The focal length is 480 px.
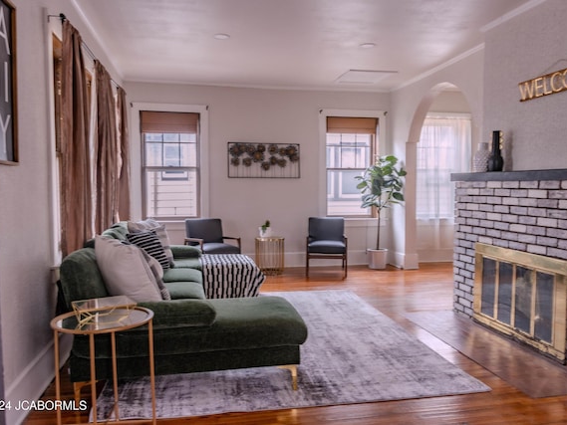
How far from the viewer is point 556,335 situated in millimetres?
3348

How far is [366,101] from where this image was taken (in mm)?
7400

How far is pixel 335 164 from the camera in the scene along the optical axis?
7453mm

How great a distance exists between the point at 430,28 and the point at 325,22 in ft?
3.28

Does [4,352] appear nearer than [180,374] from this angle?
Yes

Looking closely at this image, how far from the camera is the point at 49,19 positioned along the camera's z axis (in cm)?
316

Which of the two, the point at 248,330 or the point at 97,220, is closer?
the point at 248,330

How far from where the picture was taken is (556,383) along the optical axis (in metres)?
2.99

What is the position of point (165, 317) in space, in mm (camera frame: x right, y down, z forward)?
(-653, 581, 2695)

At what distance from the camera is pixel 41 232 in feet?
9.84

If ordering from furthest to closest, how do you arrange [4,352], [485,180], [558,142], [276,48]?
[276,48], [485,180], [558,142], [4,352]

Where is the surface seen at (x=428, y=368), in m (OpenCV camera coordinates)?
(0.98, 1.06, 3.24)

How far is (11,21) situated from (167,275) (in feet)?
7.77

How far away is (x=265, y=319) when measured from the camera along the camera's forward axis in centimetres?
288

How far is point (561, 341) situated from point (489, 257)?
1003 mm

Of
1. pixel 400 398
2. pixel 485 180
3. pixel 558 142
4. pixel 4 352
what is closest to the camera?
pixel 4 352

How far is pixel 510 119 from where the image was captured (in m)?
4.11

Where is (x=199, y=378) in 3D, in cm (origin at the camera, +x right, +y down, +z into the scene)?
(-53, 105, 307)

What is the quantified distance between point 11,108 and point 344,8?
260 cm

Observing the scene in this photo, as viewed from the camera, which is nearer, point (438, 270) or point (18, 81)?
point (18, 81)

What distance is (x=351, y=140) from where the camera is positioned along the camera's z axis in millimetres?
7498

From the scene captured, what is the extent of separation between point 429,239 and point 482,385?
4861 mm

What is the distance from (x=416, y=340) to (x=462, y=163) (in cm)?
455
